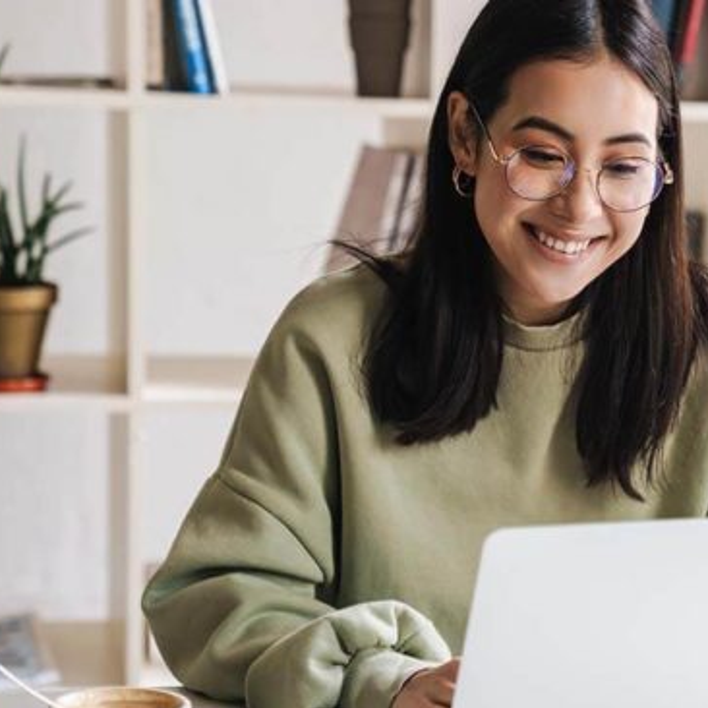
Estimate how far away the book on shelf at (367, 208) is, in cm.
291.8
